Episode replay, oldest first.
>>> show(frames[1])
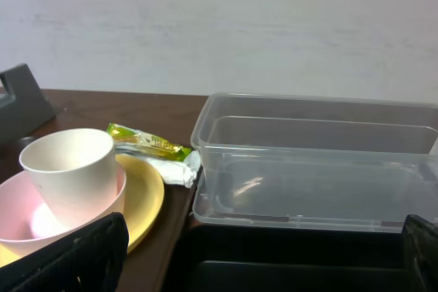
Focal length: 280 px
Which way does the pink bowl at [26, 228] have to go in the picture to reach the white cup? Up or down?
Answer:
up
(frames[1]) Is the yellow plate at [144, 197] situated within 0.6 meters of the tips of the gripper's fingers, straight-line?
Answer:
Yes.
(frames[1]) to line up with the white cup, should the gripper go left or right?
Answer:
left
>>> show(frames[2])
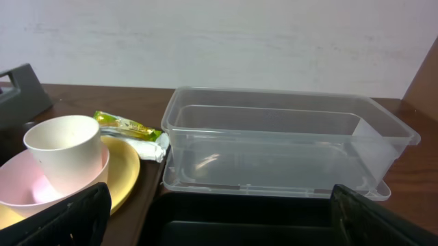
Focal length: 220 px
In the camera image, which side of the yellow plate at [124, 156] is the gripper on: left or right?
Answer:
right
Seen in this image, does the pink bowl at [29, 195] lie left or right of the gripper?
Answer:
left
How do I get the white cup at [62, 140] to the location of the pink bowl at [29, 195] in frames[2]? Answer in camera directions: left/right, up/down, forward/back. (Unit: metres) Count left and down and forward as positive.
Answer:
[+0.04, +0.07, +0.00]
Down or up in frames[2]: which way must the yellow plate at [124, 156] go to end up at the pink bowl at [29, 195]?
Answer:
down
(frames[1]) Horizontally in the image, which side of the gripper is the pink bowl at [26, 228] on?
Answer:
left
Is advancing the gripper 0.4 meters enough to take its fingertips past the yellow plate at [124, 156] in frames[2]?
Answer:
Yes.
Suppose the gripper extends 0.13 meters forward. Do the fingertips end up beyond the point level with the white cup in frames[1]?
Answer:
No.
